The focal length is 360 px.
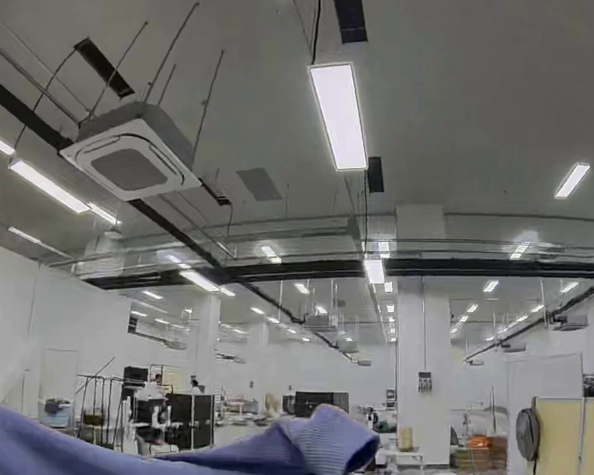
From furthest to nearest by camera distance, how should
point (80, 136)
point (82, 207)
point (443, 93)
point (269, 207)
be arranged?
1. point (269, 207)
2. point (443, 93)
3. point (82, 207)
4. point (80, 136)

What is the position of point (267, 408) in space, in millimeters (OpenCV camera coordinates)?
(-706, 3566, 7021)

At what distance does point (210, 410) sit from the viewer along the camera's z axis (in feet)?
21.92

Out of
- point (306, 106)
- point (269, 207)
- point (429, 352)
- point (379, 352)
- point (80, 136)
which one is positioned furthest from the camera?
point (269, 207)

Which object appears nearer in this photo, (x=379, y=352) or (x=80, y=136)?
(x=80, y=136)

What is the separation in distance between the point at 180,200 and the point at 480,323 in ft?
23.04

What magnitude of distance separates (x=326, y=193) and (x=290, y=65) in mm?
3027

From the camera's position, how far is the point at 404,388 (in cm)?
580.7

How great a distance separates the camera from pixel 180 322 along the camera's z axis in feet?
26.41

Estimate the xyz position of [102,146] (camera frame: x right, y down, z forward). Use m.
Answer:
(-1.676, -0.853, 2.843)

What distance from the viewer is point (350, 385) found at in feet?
22.26

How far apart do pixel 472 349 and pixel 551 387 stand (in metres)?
4.65

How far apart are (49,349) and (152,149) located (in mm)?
3783

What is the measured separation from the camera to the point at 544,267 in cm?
550.3

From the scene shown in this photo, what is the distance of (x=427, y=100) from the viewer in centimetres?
474.7

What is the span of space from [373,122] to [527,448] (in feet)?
15.59

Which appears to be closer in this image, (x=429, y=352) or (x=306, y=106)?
(x=306, y=106)

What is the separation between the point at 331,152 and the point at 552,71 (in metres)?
3.43

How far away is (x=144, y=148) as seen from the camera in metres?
2.88

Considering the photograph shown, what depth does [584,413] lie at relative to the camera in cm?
159.4

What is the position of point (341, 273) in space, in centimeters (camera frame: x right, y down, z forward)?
(80.3, 63.8, 648.9)

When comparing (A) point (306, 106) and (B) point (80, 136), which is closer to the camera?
(B) point (80, 136)

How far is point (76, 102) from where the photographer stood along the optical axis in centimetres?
491.3
